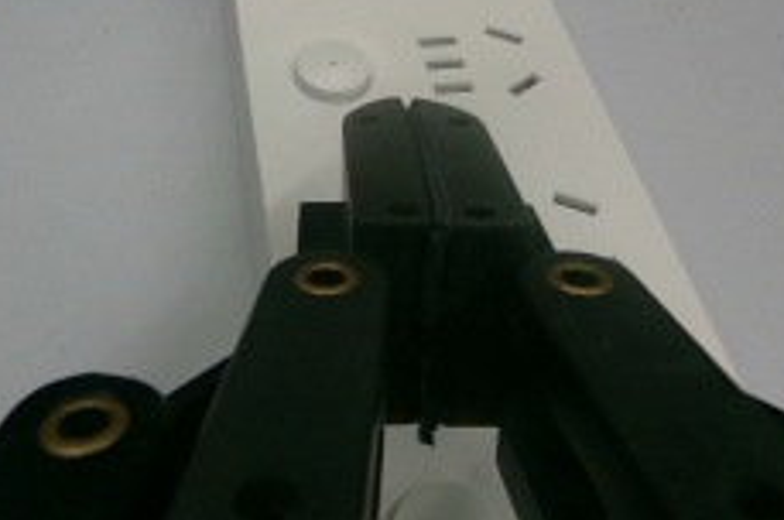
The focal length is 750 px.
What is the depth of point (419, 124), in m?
0.10
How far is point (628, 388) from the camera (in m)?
0.06
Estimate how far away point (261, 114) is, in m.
0.14
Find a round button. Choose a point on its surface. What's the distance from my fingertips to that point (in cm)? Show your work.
Where the fingertips would meet: pixel (385, 166), depth ≈ 10.8 cm
Round button: pixel (330, 66), depth ≈ 14.4 cm
Ahead = object depth − fingertip depth = 14.4 − 10.8 = 3.6 cm
Right of the fingertips ≈ -0.9 cm
Down from the fingertips ≈ -2.1 cm
Total distance = √(ahead² + right² + down²) = √(3.6² + (-0.9)² + (-2.1)²) = 4.3 cm
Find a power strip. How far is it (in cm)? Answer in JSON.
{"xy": [395, 5], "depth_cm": 15.9}
